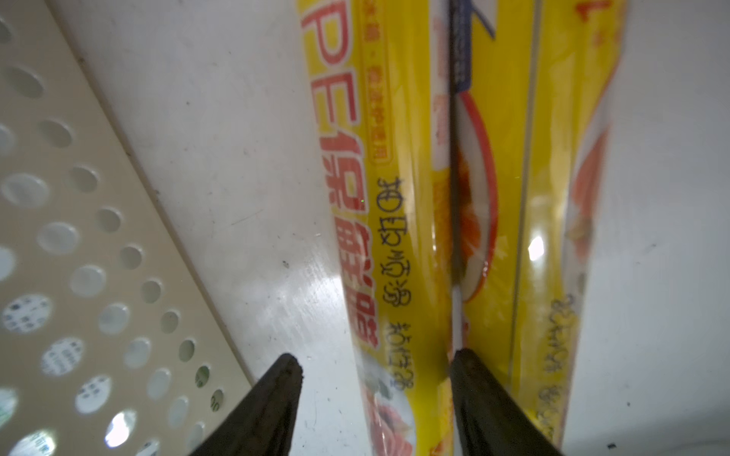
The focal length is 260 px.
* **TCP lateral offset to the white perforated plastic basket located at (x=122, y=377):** left by 8.2 cm
